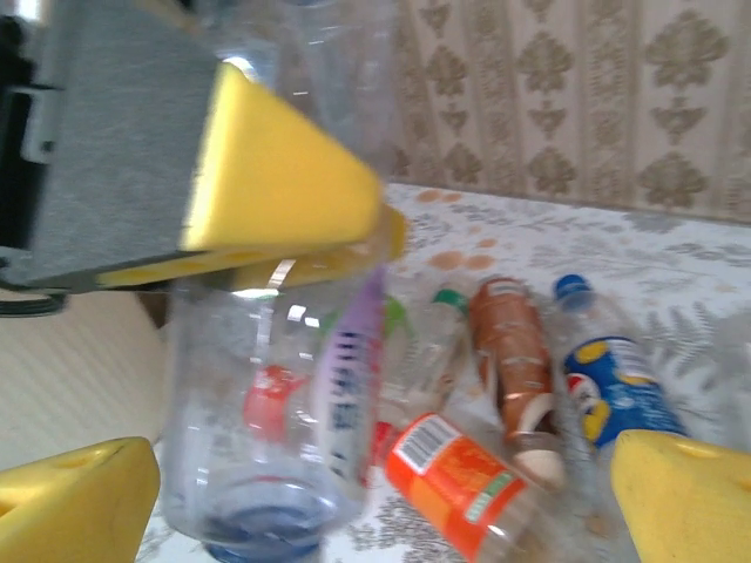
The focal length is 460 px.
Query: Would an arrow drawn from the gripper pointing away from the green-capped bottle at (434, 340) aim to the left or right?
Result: left
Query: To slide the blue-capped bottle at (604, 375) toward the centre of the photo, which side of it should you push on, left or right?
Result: right
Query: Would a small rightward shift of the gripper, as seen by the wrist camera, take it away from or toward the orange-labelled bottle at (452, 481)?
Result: toward
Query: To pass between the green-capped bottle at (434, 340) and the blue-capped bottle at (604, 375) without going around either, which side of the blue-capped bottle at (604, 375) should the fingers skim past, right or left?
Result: left
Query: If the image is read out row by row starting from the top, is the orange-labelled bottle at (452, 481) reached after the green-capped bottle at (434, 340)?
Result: yes
